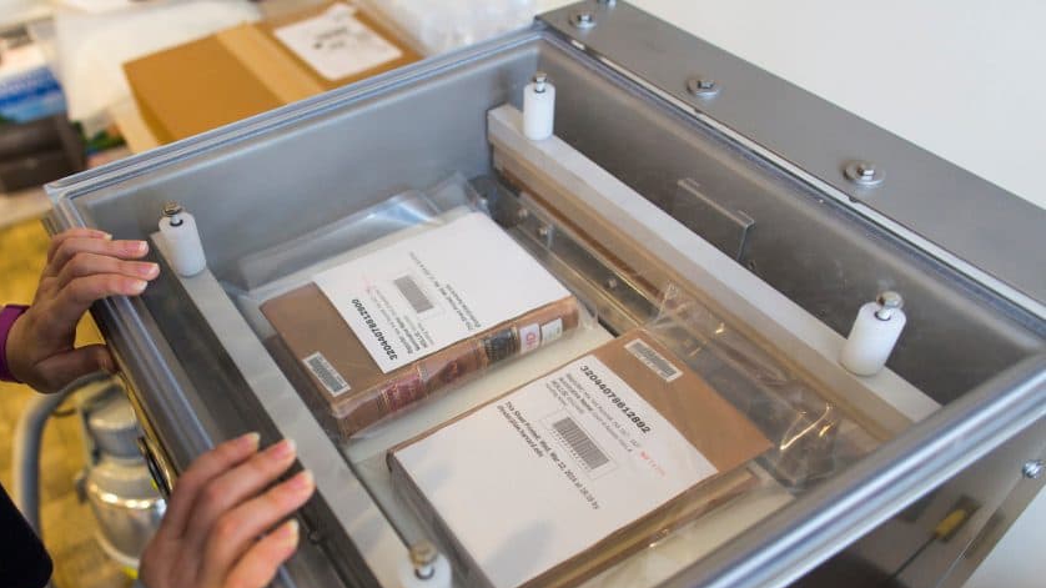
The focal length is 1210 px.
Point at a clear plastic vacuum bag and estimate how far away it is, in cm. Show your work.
Pixel: (402, 305)
Endpoints: (260, 330), (554, 277)
Size in the image = √((554 - 260)² + (330 - 277)²) = 299 px
Actual size ≈ 21.7 cm
Depth = focal length · actual size / size in the image = 1210 · 21.7 / 299 = 87.8 cm
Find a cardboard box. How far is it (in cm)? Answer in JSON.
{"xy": [3, 115], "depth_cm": 206.0}
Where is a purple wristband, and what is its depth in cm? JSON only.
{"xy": [0, 341], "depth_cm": 98.1}
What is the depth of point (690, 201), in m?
0.92
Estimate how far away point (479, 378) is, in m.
0.87
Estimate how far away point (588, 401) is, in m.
0.81
